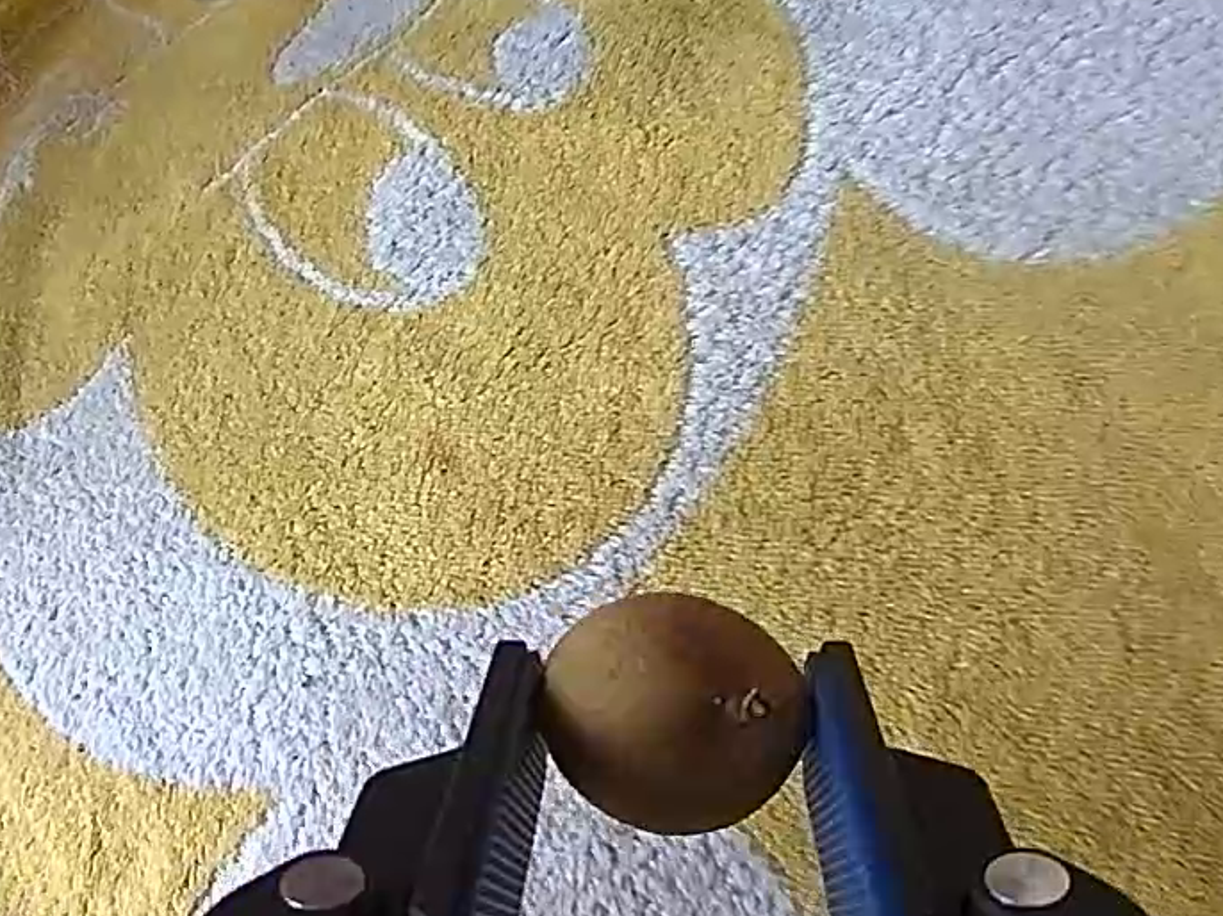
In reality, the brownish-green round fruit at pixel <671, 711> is 2.8 cm wide.
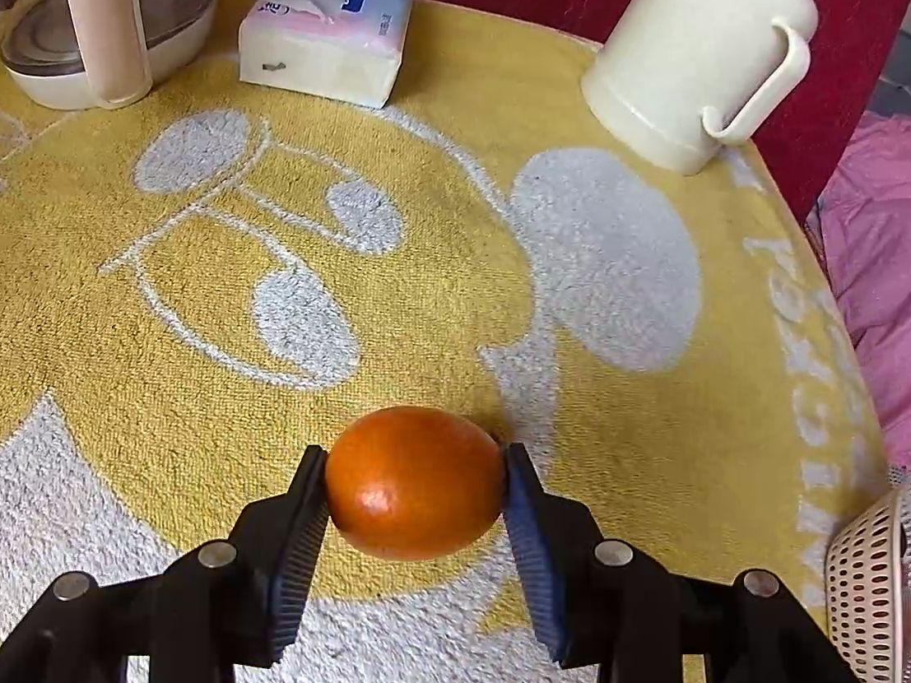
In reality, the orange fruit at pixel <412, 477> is 3.8 cm wide.
